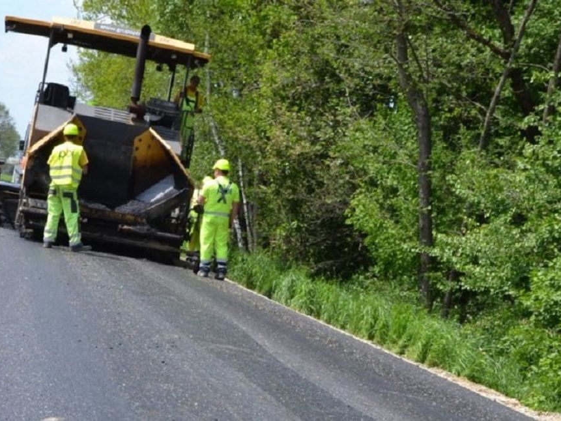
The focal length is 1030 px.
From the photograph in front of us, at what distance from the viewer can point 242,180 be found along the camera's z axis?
764 inches

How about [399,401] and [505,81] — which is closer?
[399,401]

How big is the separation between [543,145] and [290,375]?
5.42 m

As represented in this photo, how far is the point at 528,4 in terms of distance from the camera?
1427 centimetres

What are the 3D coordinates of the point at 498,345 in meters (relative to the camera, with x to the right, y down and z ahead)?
(2.29, 1.42, 10.85)

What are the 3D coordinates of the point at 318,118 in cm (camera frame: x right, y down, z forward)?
(66, -159, 1775)

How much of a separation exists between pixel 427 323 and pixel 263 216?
912cm

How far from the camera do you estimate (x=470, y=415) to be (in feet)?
21.9

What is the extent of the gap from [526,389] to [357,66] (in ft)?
25.8

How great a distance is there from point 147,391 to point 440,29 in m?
10.1

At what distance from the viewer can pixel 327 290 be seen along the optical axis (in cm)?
1236

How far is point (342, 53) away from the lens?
16303 mm

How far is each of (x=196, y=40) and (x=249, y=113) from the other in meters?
2.79

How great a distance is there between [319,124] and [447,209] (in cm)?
349

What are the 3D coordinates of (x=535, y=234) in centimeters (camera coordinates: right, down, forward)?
(269, 26, 1088)

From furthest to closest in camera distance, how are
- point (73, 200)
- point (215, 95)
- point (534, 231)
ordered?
point (215, 95) > point (73, 200) > point (534, 231)

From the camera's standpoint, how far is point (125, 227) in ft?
45.5

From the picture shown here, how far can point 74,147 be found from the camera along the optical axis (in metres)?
13.4

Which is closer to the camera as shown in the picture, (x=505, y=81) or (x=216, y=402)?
(x=216, y=402)

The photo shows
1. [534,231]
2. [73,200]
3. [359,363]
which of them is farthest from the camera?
[73,200]

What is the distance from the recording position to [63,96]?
15043 millimetres

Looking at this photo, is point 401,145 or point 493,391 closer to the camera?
point 493,391

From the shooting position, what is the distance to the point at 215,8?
20439 mm
